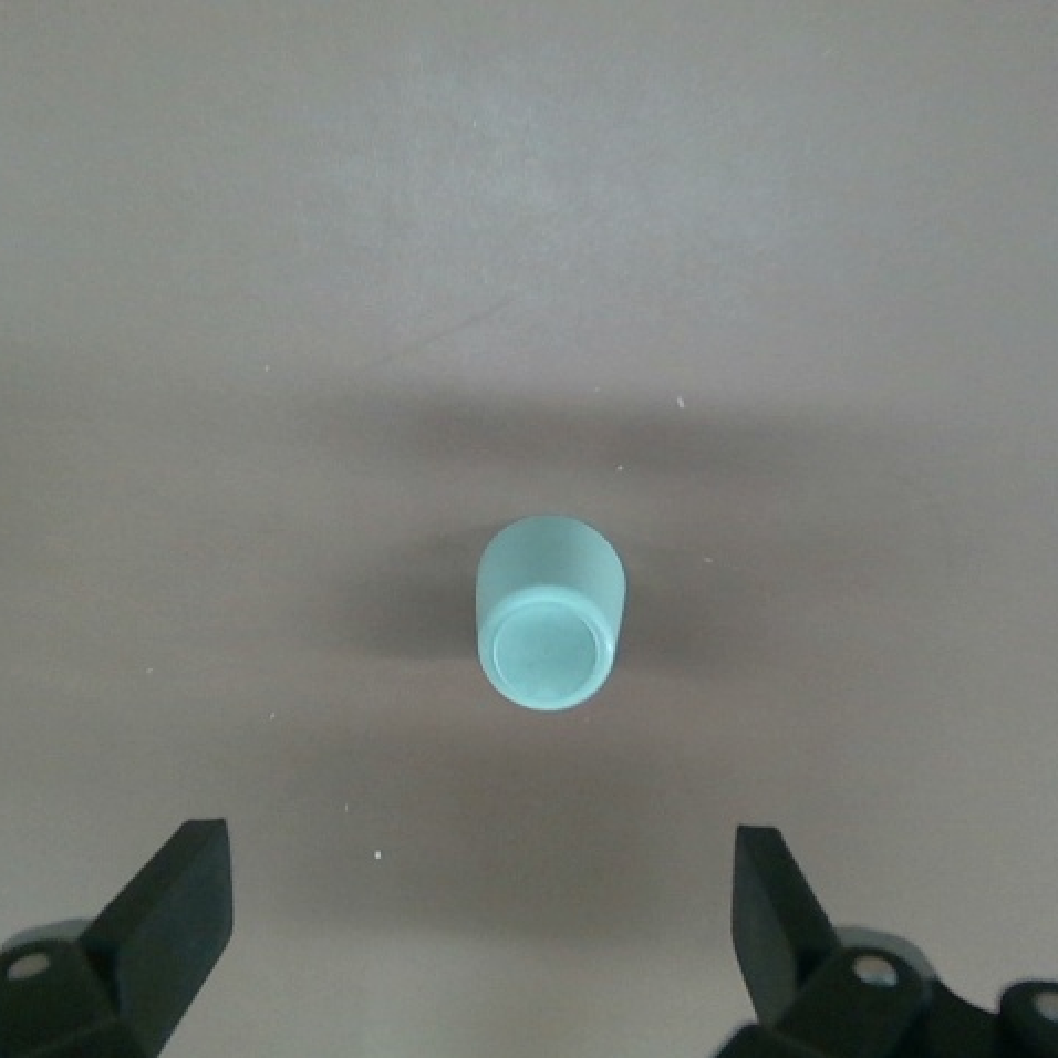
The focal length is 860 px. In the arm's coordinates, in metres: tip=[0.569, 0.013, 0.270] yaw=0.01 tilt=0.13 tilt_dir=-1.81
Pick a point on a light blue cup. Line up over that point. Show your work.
Light blue cup: at (550, 598)
Going straight down, the gripper lands at: (535, 539)
Offset right in the picture ≈ 0.008 m
Offset up in the picture ≈ -0.012 m
Picture right, in the arm's axes = (cos(yaw), sin(yaw)) = (cos(0.01), sin(0.01)) = (1.000, 0.010)
Picture up, in the arm's axes = (-sin(yaw), cos(yaw)) = (-0.010, 1.000)
Move = offset right · picture right + offset up · picture up = 0.008 · (1.000, 0.010) + (-0.012) · (-0.010, 1.000) = (0.008, -0.012) m
Target = tip + move = (0.569, 0.013) + (0.008, -0.012) = (0.577, 0.001) m
Length of the move = √(0.008² + (-0.012)²) = 0.014 m
Lined up already (within 0.02 m)? 0.014 < 0.02, so yes
